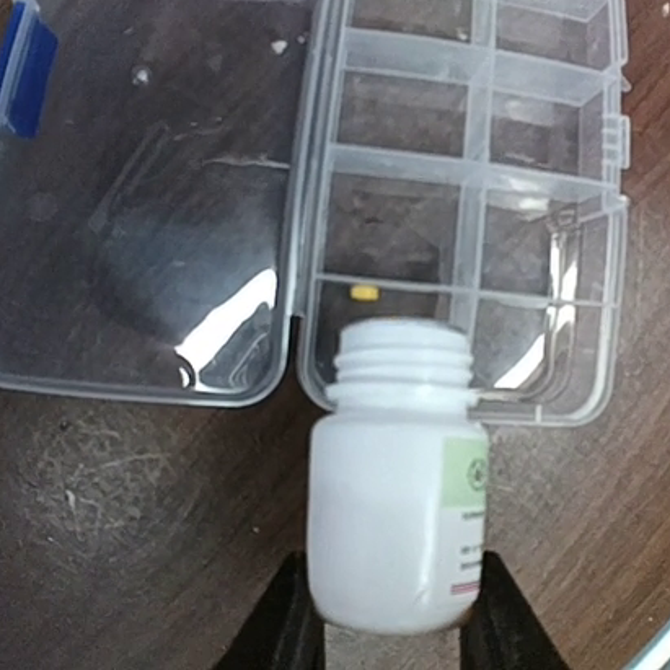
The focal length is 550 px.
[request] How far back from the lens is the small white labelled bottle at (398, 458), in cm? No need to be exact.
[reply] 8 centimeters.
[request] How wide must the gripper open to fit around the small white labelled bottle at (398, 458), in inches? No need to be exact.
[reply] The small white labelled bottle at (398, 458): about 1 inch.
